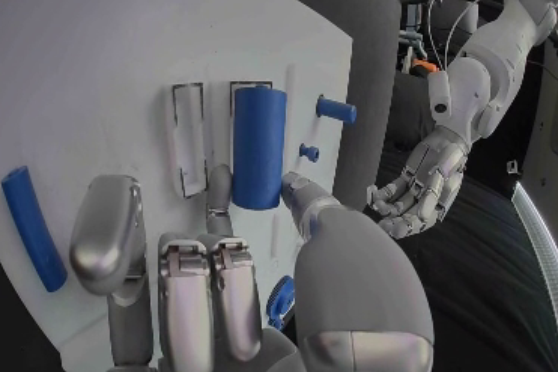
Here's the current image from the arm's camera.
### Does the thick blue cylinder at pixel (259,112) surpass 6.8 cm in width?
No

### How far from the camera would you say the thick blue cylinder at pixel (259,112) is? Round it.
11 cm

